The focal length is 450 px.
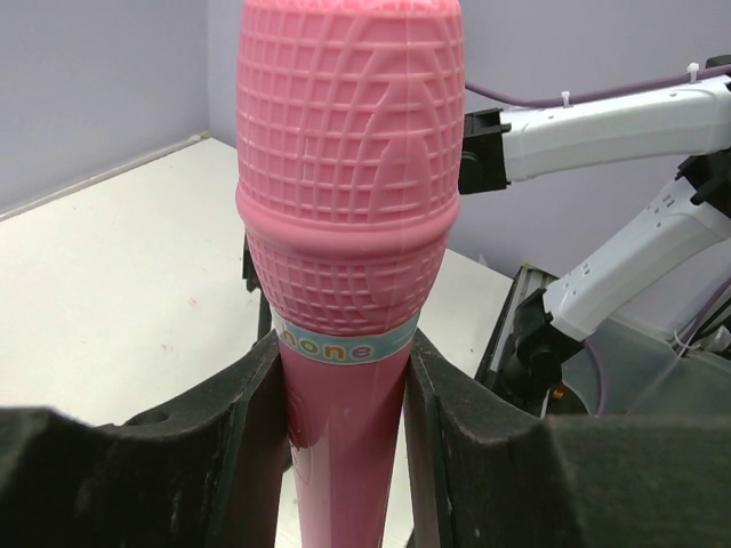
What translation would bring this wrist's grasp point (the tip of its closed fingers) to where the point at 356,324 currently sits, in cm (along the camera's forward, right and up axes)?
(-5.4, 0.4, 0.9)

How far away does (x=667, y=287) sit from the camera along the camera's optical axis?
0.756 m

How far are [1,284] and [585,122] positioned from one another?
0.693 m

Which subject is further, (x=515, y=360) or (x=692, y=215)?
(x=515, y=360)

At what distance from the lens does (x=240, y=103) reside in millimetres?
79

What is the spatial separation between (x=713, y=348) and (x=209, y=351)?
82.7 centimetres

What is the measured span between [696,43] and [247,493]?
0.766m

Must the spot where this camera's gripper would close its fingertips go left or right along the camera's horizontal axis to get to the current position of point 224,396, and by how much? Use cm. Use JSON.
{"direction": "left", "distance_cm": 2.2}

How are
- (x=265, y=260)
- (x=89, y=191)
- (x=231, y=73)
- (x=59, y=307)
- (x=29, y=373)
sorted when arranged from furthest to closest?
(x=231, y=73), (x=89, y=191), (x=59, y=307), (x=29, y=373), (x=265, y=260)

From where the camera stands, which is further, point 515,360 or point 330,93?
point 515,360

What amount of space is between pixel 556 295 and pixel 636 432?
20.65 inches

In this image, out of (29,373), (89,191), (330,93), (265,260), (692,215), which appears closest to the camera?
(330,93)

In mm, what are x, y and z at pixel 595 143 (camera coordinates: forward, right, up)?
(380, 195, 117)

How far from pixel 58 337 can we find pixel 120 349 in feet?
0.239

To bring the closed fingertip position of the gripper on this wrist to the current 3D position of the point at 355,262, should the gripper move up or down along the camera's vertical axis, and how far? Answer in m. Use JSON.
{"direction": "up", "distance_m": 0.022}

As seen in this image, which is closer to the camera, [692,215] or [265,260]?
[265,260]

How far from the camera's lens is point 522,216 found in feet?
2.665

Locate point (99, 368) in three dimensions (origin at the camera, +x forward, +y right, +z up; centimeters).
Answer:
(51.1, -31.0, -10.2)

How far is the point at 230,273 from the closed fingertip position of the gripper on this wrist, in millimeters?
564

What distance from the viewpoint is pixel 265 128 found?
0.076m

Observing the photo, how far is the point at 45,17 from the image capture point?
1.997ft

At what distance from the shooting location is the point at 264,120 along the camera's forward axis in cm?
7.5

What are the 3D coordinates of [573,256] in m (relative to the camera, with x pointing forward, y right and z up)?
(0.815, 0.376, 0.042)

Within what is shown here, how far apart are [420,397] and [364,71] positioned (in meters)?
0.062

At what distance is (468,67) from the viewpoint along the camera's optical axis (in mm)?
712

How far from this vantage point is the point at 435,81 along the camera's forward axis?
0.238 ft

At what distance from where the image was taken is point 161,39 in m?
0.790
